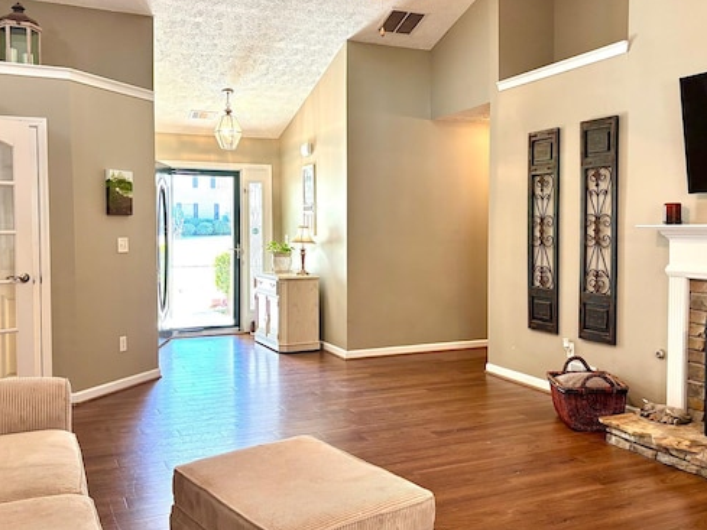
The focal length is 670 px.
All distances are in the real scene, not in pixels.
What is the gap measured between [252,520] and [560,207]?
3741mm

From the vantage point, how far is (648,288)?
4285 millimetres

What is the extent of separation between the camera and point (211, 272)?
26.9 feet

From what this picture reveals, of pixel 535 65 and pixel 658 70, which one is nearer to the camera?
pixel 658 70

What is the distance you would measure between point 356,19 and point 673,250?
3.47 m

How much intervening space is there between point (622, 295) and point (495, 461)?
1573mm

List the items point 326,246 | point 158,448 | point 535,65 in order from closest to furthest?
point 158,448 → point 535,65 → point 326,246

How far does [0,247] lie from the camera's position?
4564mm

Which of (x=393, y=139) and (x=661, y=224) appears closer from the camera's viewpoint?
(x=661, y=224)

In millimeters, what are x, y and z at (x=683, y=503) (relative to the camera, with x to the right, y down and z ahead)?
(1523, 1099, 3120)

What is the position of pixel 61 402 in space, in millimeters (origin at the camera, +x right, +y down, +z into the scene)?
(-1188, 557, 2781)

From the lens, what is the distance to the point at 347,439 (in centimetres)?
408

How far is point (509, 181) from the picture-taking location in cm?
559

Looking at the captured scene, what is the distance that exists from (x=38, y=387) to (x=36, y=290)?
2152mm

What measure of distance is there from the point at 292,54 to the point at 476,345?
3509 millimetres

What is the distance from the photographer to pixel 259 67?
21.5 ft

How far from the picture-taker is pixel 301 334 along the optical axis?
6.87 m

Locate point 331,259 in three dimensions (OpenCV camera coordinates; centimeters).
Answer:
(-22, -6, 679)

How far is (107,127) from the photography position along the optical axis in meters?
5.10

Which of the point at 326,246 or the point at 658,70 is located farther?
the point at 326,246

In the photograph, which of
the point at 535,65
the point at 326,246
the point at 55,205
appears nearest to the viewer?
the point at 55,205

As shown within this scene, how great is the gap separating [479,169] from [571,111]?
2.12 meters

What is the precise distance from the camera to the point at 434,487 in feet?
10.9
